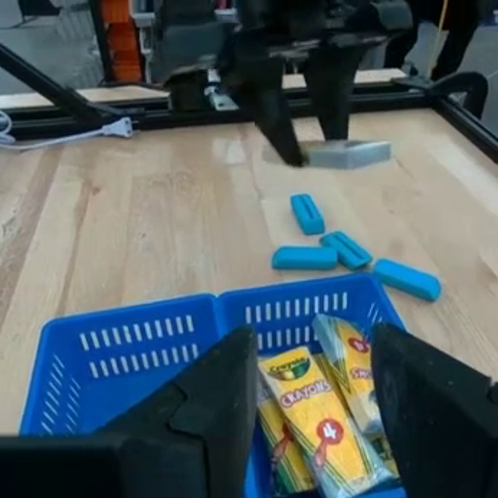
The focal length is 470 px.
I need the approach-axis distance from the fingertips to the blue tray at column 114, row 351. (Unit: cm)
The along-axis distance from the fingertips to the blue tray at column 114, row 351 works out to 18.4 centimetres.
Is the target, the blue tray at column 114, row 351, left or right of where the fingers are?
The blue tray at column 114, row 351 is positioned to the gripper's left.
In the picture from the camera on the wrist, what's the up/down difference between the blue tray at column 114, row 351 and the gripper's direction line, in cm?
Looking through the wrist camera, the vertical separation between the gripper's forward line and the blue tray at column 114, row 351 is 11.6 centimetres down.
